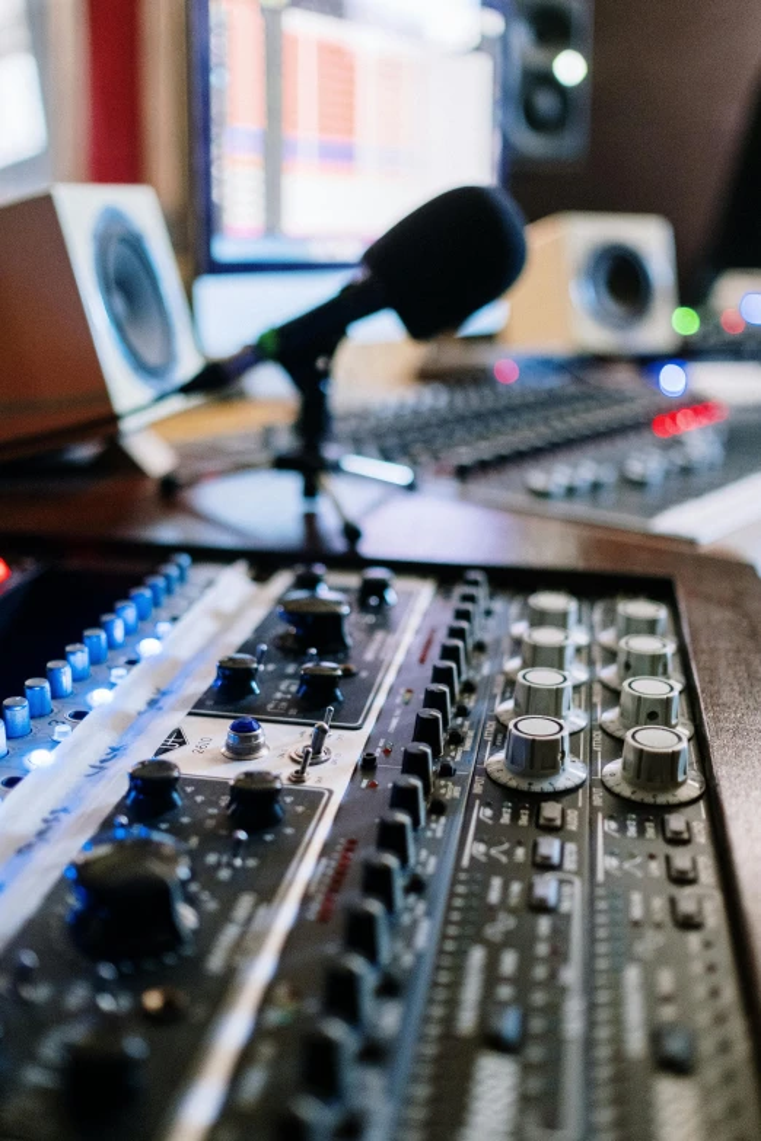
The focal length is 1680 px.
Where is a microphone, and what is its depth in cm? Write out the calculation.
Location: (401, 280)
Edges: (182, 391), (521, 219)
Size in the image = √((521 − 182)² + (391 − 219)²) = 380 px
True size ≈ 17.8 cm
Distance = focal length × true size / size in the image = 1680 × 17.8 / 380 = 78.7 cm
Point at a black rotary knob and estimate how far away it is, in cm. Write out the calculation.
Location: (131, 896)
Edges: (118, 958), (145, 829)
Size in the image = √((145 − 118)² + (958 − 829)²) = 132 px
True size ≈ 4.0 cm
Distance = focal length × true size / size in the image = 1680 × 4.0 / 132 = 50.9 cm
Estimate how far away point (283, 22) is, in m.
0.996
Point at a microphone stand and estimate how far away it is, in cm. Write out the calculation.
Location: (315, 427)
Edges: (306, 351), (352, 547)
Size in the image = √((352 − 306)² + (547 − 351)²) = 201 px
True size ≈ 10.2 cm
Distance = focal length × true size / size in the image = 1680 × 10.2 / 201 = 85.3 cm
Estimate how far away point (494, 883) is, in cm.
55.1
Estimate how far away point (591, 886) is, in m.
0.551
